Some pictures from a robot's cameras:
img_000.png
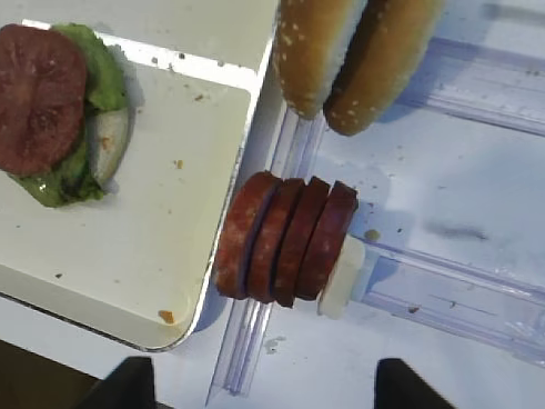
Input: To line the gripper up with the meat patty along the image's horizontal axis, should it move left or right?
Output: left
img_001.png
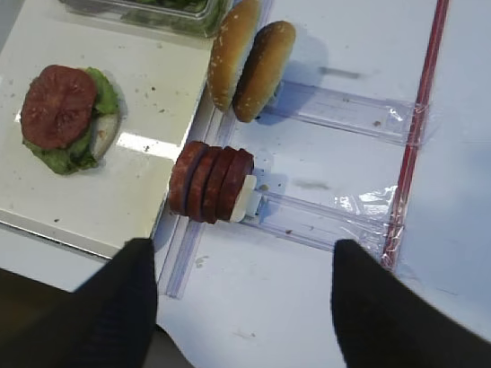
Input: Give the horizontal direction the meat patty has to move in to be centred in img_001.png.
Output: right
